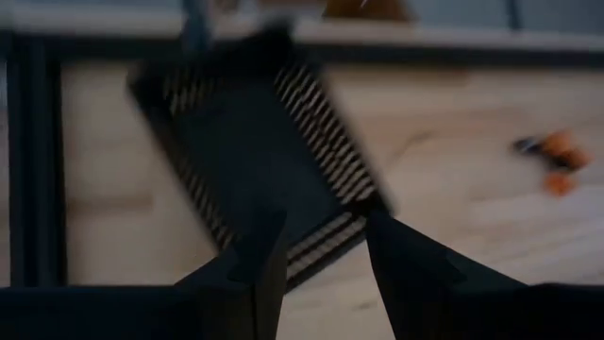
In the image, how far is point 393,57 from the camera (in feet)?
0.91

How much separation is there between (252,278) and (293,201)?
7.20 inches

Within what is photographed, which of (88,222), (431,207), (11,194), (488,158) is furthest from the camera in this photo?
(488,158)

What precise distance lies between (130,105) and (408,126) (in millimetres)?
234

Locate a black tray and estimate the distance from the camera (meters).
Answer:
(259, 150), 0.242 meters

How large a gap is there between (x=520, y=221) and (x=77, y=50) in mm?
406

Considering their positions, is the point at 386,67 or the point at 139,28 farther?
the point at 386,67

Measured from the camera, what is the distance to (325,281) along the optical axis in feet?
0.80

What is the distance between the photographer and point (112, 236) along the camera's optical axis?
0.682 ft

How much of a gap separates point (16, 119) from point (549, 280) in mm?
462

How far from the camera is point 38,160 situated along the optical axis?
0.18 m

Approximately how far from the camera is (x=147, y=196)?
21.7cm

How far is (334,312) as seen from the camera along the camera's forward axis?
242 mm

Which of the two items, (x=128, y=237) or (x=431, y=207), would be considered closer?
(x=128, y=237)

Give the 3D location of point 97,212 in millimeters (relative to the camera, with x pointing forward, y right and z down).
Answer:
(208, -142, 27)

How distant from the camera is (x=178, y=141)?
224 mm

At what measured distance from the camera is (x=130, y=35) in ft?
0.68

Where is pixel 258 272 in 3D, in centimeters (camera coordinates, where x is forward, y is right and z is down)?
(6.4, -1.0, 2.1)
